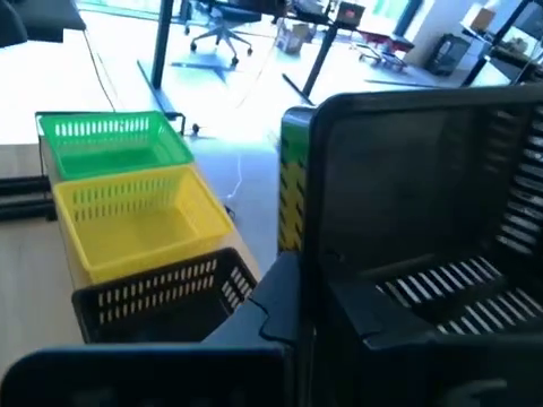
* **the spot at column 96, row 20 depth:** 348cm
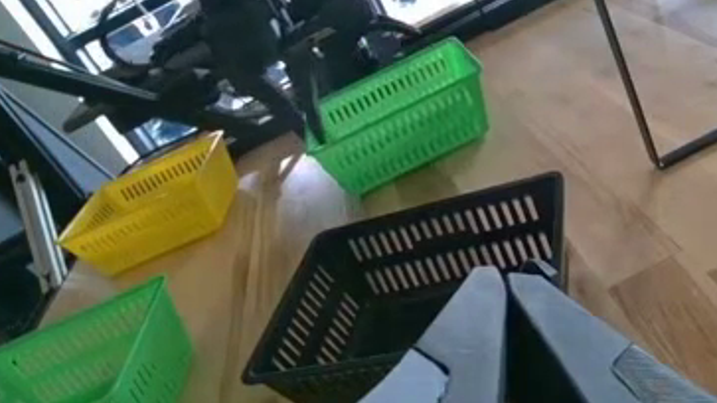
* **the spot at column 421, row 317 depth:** 36cm
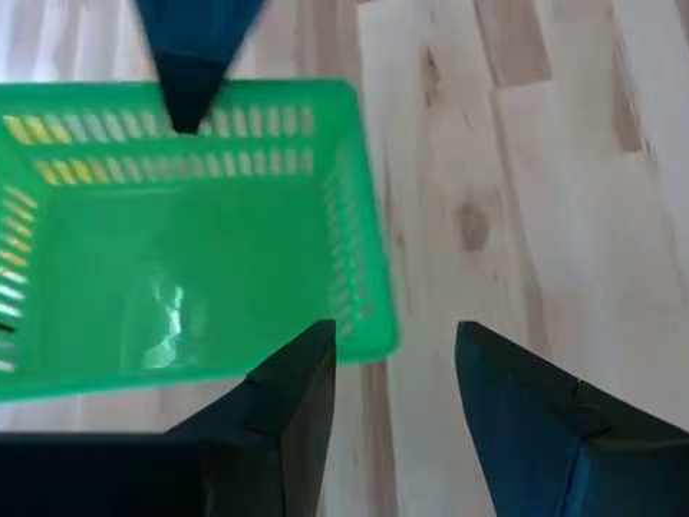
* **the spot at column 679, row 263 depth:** 27cm
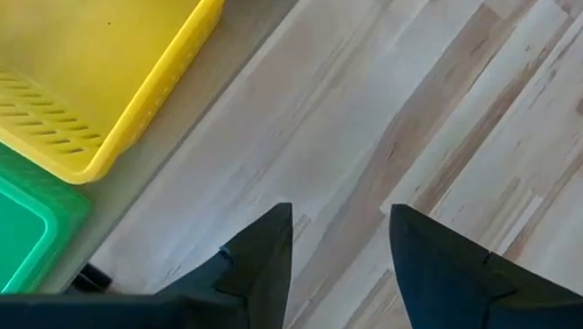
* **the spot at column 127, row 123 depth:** 16cm
